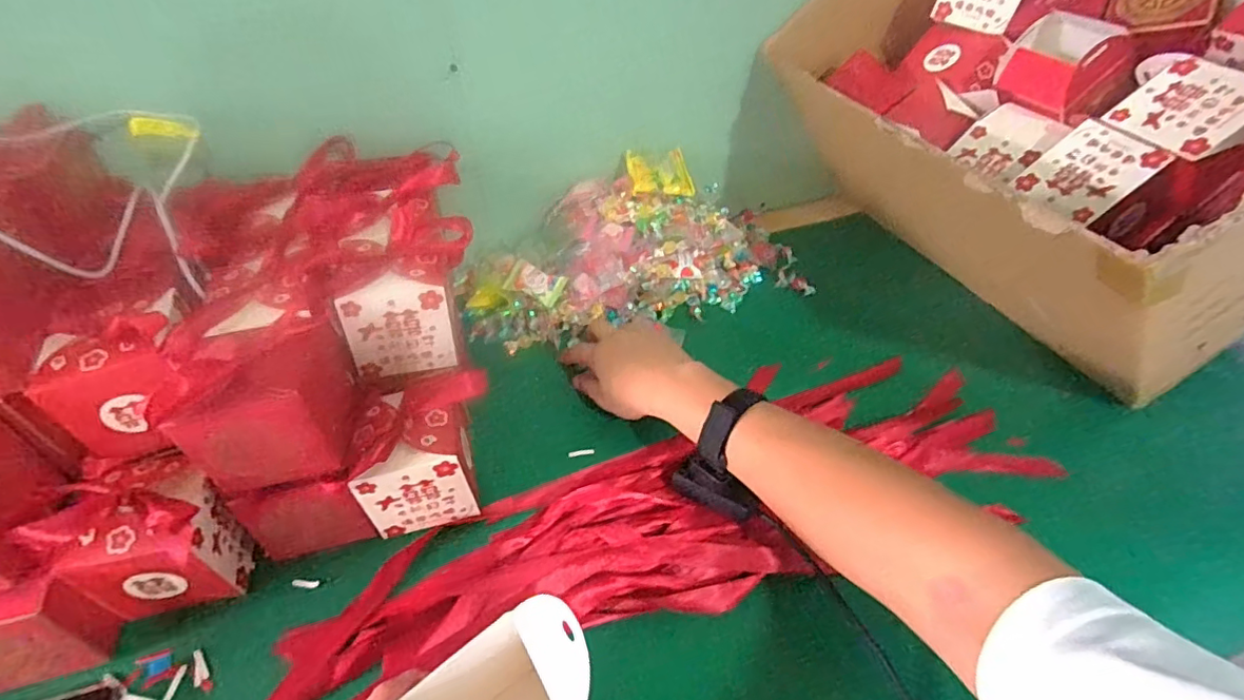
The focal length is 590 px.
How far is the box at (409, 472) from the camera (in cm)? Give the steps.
Endpoints: (349, 489), (472, 459)
Actual size ~ 10.4 cm
Size in pixels = sqrt((472 - 349)**2 + (489 - 459)**2) = 127 px
Distance from the camera = focal length * actual size / size in pixels = 590 * 10.4 / 127 = 48.3 cm
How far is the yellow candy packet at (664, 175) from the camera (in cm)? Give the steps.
Endpoints: (626, 173), (689, 173)
Actual size ~ 7.5 cm
Size in pixels = 689 - 626 = 63 px
Distance from the camera = focal length * actual size / size in pixels = 590 * 7.5 / 63 = 70.2 cm
